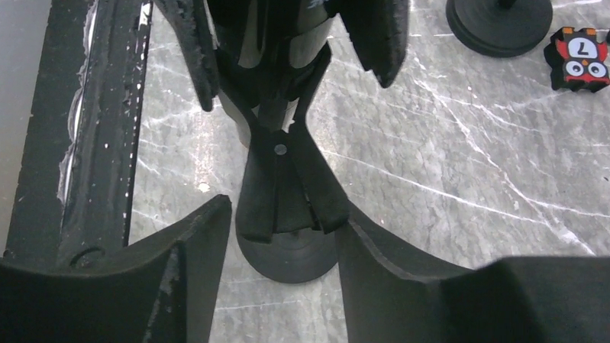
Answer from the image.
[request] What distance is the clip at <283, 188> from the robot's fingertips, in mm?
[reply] 26 millimeters
